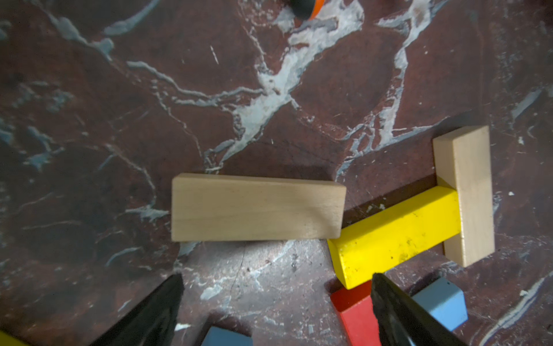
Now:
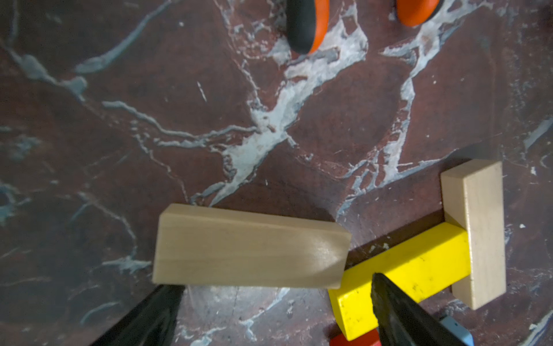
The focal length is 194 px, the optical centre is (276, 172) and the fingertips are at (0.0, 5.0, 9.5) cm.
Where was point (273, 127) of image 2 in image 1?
[278, 90]
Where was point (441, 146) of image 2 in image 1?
[433, 113]
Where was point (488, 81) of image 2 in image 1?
[477, 52]
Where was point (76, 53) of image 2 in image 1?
[105, 16]
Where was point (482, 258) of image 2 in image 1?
[471, 217]
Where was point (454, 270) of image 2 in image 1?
[445, 227]
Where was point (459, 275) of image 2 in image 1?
[450, 232]
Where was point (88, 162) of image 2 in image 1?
[114, 117]
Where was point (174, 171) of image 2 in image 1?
[189, 127]
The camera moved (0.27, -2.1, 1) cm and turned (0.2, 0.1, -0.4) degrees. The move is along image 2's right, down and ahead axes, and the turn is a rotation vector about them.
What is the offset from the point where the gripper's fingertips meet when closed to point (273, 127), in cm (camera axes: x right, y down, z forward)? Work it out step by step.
In image 1: (278, 90)
Lens distortion: small
With the camera's turn undone = (278, 90) rotated by (-0.2, -0.1, 0.4) degrees = (278, 91)
Parallax in y = 91 - 127 = -36 px
Pixels from centre = 91 - 172 = -81 px
Depth = (focal length × move down - pixels from centre × move ahead) / parallax = (194 × (-2.1) - (-81) × 1) / (-36) = (-407.4 - (-81)) / (-36) = -326.4 / (-36) = 9.1 cm
Right of the camera = (x - centre x) × depth / focal length = (273 - 276) × 9.1 / 194 = -0.1 cm
Down from the camera = (y - centre y) × depth / focal length = (127 - 172) × 9.1 / 194 = -2.1 cm
From the fingertips = (right, down, depth) - fingertips = (-0.1, -2.1, 9.1) - (0.0, 5.0, 9.5) = (-0.1, -7.1, -0.4) cm
Between the fingers? no
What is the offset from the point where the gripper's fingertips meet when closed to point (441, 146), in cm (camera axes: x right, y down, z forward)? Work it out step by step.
In image 1: (433, 113)
Lens distortion: small
With the camera's turn undone = (433, 113) rotated by (-0.2, -0.1, 0.4) degrees = (433, 115)
Parallax in y = 115 - 146 = -31 px
Pixels from centre = 115 - 172 = -57 px
Depth = (focal length × move down - pixels from centre × move ahead) / parallax = (194 × (-2.1) - (-57) × 1) / (-31) = (-407.4 - (-57)) / (-31) = -350.4 / (-31) = 11.3 cm
Right of the camera = (x - centre x) × depth / focal length = (441 - 276) × 11.3 / 194 = 9.6 cm
Down from the camera = (y - centre y) × depth / focal length = (146 - 172) × 11.3 / 194 = -1.5 cm
From the fingertips = (right, down, depth) - fingertips = (9.6, -1.5, 11.3) - (0.0, 5.0, 9.5) = (9.6, -6.5, 1.8) cm
Between the fingers? no
